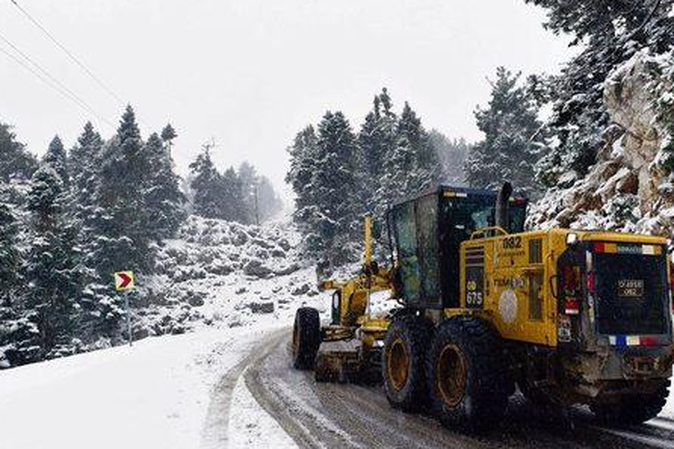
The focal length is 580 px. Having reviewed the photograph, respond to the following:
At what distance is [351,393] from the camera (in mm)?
9834

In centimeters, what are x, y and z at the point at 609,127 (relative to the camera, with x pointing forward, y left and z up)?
(1535, -733, 259)

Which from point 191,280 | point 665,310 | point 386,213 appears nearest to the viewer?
point 665,310

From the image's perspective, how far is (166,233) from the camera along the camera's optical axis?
6149 centimetres

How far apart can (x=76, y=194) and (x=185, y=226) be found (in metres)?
11.5

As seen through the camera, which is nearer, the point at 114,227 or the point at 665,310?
the point at 665,310

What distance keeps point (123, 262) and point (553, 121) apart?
3735cm

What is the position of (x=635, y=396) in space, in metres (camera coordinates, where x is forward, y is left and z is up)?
(6.93, -3.65, -2.11)

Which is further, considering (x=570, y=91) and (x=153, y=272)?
(x=153, y=272)

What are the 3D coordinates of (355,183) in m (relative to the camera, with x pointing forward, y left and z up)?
(54.95, -1.82, 3.85)

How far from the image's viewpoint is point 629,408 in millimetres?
7039

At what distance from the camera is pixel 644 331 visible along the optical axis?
6.35 metres

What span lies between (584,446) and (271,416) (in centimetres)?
403

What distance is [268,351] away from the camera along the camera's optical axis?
16837 millimetres

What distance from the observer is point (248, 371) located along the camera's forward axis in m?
12.8

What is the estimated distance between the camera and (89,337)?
37204 millimetres

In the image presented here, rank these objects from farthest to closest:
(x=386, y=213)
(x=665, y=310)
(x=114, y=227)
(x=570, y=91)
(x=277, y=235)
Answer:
(x=277, y=235)
(x=114, y=227)
(x=570, y=91)
(x=386, y=213)
(x=665, y=310)

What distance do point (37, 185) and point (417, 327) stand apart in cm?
2958

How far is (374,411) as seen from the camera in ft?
27.2

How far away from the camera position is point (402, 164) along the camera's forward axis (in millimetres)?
50859

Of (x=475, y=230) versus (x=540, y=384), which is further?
(x=475, y=230)

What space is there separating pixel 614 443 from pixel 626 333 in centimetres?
123

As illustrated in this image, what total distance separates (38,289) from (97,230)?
17.0 meters
